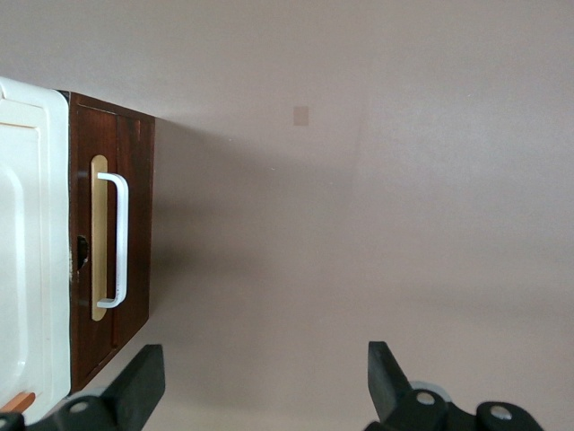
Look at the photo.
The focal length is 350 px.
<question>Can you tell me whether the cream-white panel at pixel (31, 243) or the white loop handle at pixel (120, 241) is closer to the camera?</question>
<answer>The cream-white panel.</answer>
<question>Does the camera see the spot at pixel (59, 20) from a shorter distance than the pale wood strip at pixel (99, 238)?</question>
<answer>No.</answer>
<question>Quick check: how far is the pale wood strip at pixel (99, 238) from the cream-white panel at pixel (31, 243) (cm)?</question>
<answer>9.8 cm.</answer>
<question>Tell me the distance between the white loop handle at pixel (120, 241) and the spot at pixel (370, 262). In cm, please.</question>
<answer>38.2 cm.</answer>
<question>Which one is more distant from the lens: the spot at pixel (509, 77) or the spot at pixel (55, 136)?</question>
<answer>The spot at pixel (509, 77).</answer>
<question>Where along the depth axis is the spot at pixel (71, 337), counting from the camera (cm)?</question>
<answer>39.4 cm.</answer>
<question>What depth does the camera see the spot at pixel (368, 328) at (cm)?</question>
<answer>60.6 cm.</answer>
